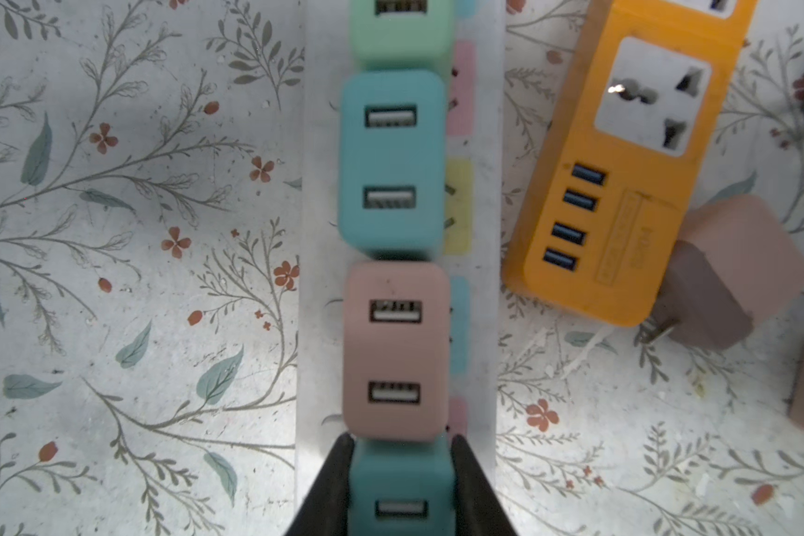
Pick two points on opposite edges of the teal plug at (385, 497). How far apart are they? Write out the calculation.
Real size ≈ 2.3 cm
Opposite edges: (349, 497), (454, 497)
Size in the image = 454 - 349 = 105 px
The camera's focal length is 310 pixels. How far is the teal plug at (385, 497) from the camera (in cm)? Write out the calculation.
Distance = focal length × real size / size in the image = 310 × 2.3 / 105 = 6.8 cm
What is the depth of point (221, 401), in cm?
15.5
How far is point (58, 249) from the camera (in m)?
0.16
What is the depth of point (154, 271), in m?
0.16
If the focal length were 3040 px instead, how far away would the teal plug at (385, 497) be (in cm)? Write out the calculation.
Distance = focal length × real size / size in the image = 3040 × 2.3 / 105 = 66.6 cm
